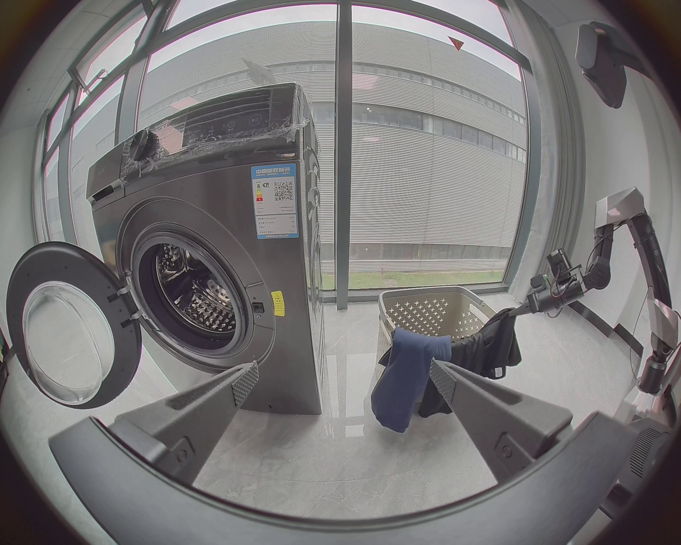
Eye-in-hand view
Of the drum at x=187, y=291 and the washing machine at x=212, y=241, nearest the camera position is the washing machine.
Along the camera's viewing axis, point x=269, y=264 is 11.5 inches out.
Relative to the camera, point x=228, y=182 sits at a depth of 9.2 inches.
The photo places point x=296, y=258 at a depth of 11.4 inches.
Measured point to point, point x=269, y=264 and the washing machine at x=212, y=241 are 4.5 inches apart.
